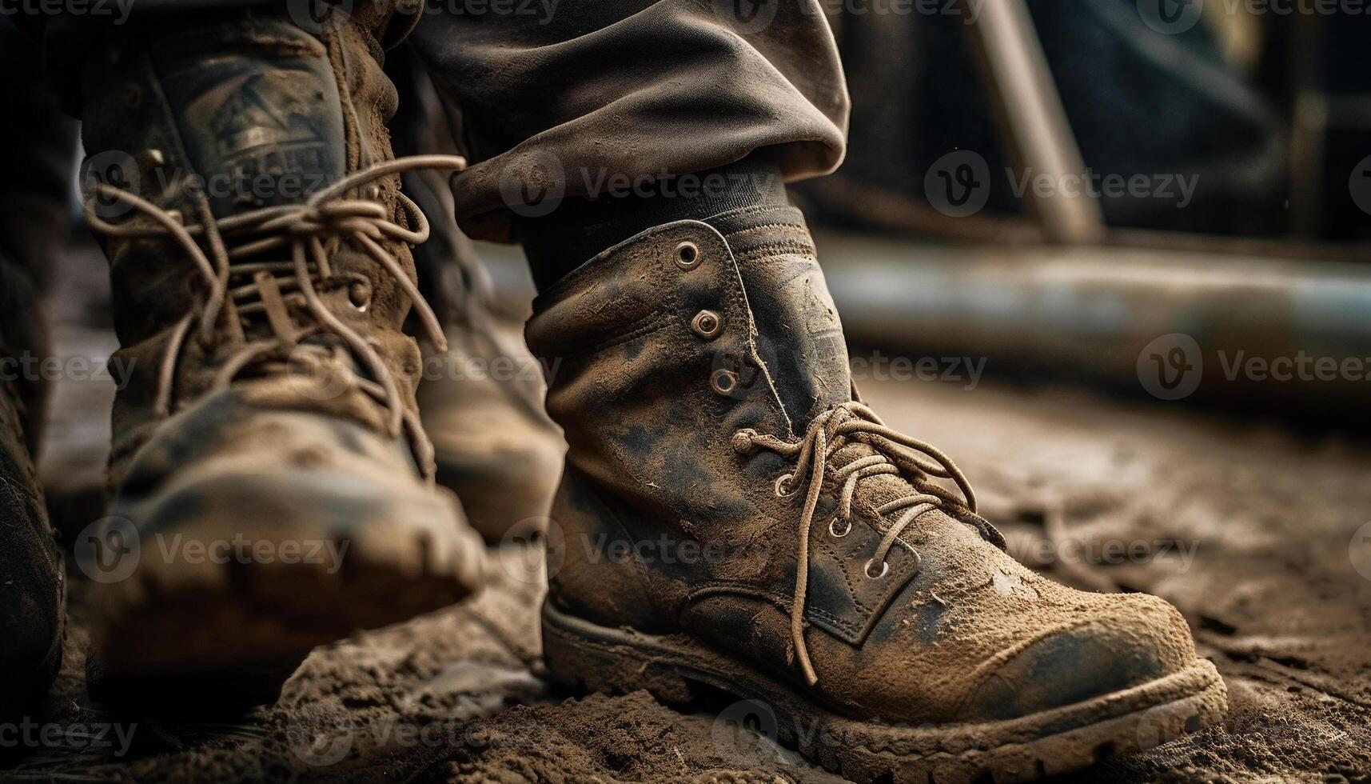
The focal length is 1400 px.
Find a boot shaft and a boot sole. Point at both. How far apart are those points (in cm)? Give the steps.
Boot shaft: at (684, 419), depth ≈ 59.6 cm
Boot sole: at (261, 619), depth ≈ 44.3 cm
Difference in the image plane ≈ 14.7 cm
Depth difference = 59.6 - 44.3 = 15.3 cm
Straight-line distance = √(difference in the image plane² + depth difference²) = √(14.7² + 15.3²) = 21.2 cm
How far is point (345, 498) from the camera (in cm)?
43.3
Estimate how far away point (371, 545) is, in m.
0.427
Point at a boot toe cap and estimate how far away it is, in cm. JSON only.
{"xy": [1085, 661], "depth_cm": 51.4}
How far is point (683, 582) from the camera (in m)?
0.601
